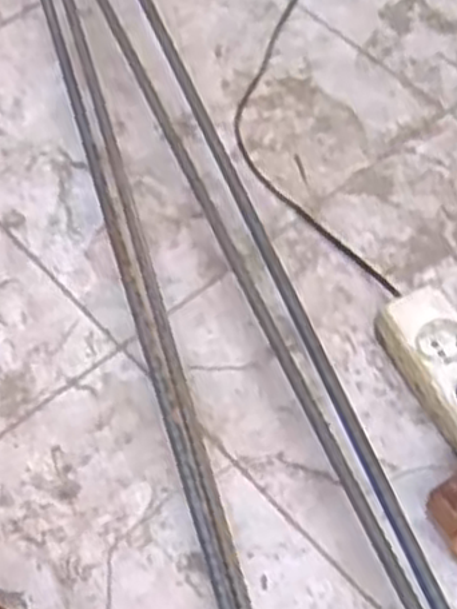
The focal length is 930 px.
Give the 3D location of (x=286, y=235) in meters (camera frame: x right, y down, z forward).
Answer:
(0.052, -0.060, 0.836)

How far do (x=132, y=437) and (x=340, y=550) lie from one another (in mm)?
183

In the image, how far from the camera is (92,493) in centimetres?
70.0

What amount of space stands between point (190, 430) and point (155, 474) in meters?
0.050

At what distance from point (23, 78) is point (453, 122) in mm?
426

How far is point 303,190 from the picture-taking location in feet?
2.856

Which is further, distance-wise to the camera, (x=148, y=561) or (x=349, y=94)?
(x=349, y=94)

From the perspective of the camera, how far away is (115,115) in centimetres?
92.7

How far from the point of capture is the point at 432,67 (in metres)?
0.958

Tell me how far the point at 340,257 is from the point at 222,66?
26.2 cm

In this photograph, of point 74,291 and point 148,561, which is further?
point 74,291

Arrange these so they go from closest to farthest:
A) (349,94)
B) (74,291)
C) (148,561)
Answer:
(148,561)
(74,291)
(349,94)

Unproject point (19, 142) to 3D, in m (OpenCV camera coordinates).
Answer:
(-0.201, -0.154, 0.913)

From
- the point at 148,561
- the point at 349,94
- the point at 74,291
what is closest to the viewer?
the point at 148,561

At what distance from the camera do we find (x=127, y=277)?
74.9 cm

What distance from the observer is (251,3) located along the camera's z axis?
1025mm

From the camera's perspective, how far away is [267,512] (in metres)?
0.685

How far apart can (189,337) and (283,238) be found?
0.131 m

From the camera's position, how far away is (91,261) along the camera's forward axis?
83.5 centimetres

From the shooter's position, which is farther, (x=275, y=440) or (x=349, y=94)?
(x=349, y=94)

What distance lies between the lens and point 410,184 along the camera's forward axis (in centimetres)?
87.1

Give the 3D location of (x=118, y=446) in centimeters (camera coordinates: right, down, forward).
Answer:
(-8.7, 11.2, 72.1)

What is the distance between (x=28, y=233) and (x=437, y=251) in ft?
1.203
